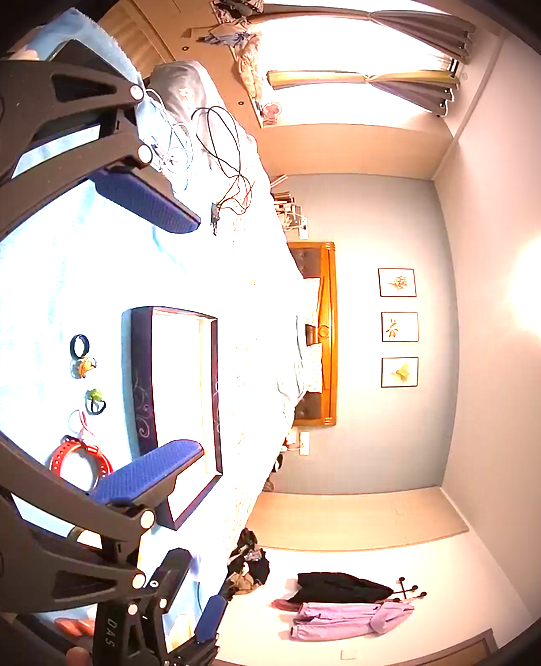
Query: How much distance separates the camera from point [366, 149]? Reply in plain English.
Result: I'd estimate 1.99 metres.
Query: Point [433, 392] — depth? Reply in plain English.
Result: 2.24 metres or so.
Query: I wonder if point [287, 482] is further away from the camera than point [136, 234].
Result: Yep.
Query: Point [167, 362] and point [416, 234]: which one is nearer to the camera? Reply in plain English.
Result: I'd say point [167, 362].
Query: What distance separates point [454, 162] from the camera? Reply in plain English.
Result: The camera is 1.64 metres from point [454, 162].
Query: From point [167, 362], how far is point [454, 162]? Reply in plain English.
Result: About 2.98 metres.
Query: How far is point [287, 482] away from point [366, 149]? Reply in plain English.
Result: Roughly 3.66 metres.
